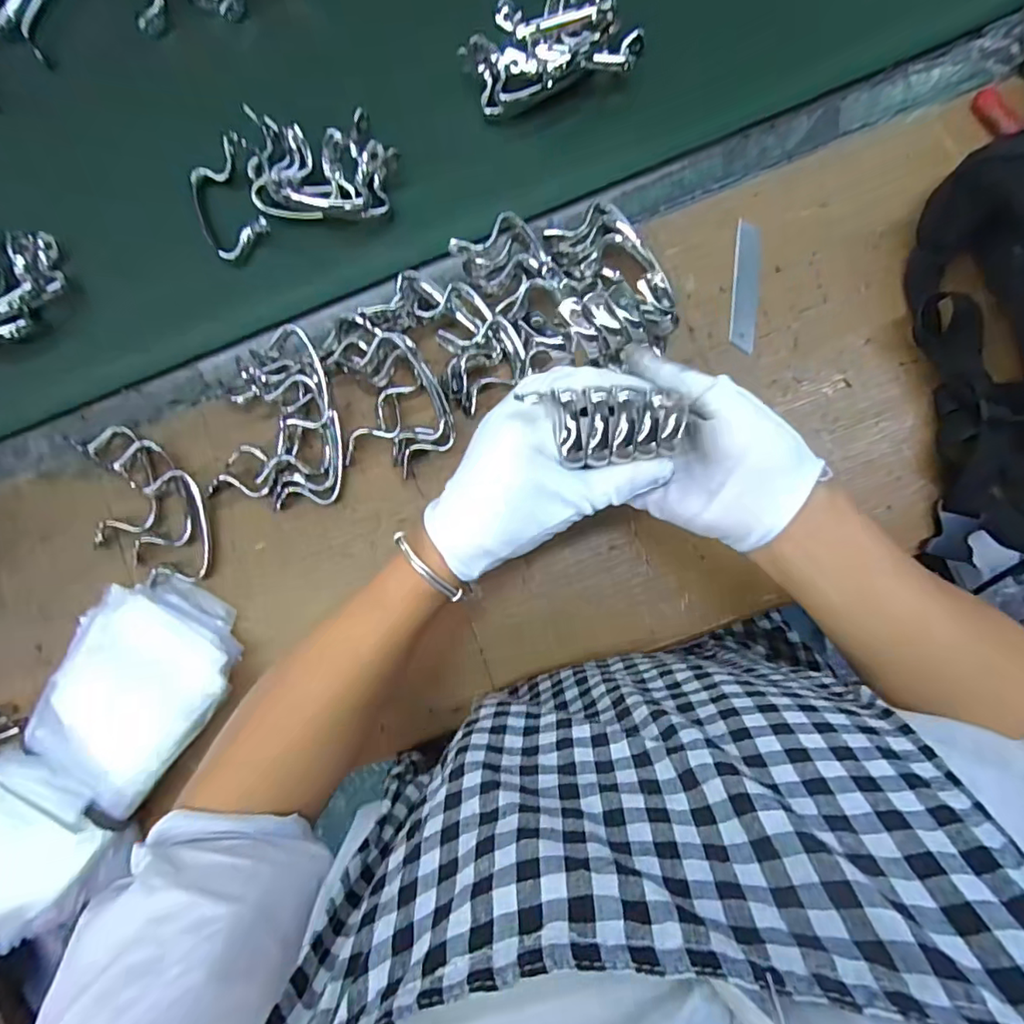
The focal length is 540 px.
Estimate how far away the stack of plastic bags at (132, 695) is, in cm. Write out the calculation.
Edges: (210, 592), (63, 771)
True span ≈ 17.4 cm
Span in the image = sqrt((210 - 63)^2 + (771 - 592)^2) = 232 px
Depth = focal length * true span / span in the image = 540 * 17.4 / 232 = 40.5 cm
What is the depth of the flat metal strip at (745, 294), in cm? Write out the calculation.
Edges: (750, 222), (742, 352)
True span ≈ 10.1 cm
Span in the image = sqrt((750 - 742)^2 + (352 - 222)^2) = 130 px
Depth = focal length * true span / span in the image = 540 * 10.1 / 130 = 42.0 cm
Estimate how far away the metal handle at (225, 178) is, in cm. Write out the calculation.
Edges: (222, 135), (253, 250)
True span ≈ 9.7 cm
Span in the image = sqrt((253 - 222)^2 + (250 - 135)^2) = 119 px
Depth = focal length * true span / span in the image = 540 * 9.7 / 119 = 44.0 cm
